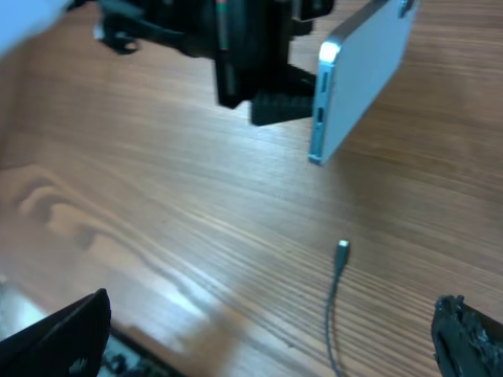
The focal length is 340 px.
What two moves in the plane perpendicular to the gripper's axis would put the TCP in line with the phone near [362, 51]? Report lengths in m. Move the gripper 0.044m to the right and 0.063m up.
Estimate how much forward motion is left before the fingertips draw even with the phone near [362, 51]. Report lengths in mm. It's 109mm.
